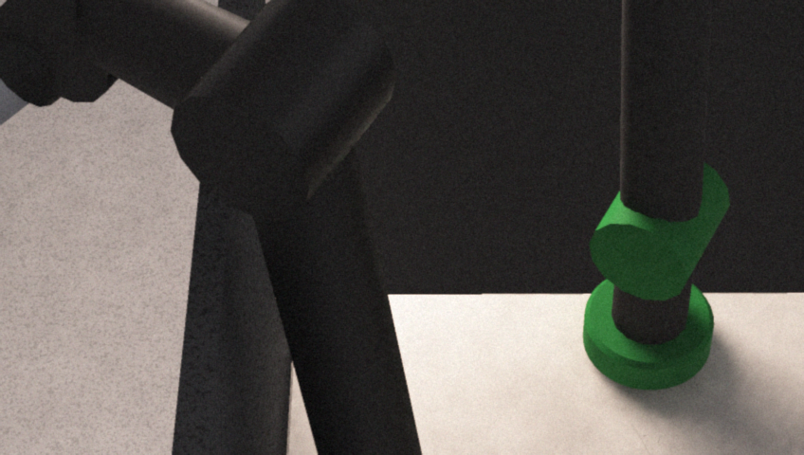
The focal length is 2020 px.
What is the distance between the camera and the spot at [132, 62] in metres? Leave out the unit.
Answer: 1.20
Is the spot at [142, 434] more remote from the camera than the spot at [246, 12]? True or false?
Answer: true
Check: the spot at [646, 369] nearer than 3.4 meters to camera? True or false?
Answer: true
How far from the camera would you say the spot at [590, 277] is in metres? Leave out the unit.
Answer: 2.15
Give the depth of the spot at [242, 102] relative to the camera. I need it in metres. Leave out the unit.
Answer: 1.04
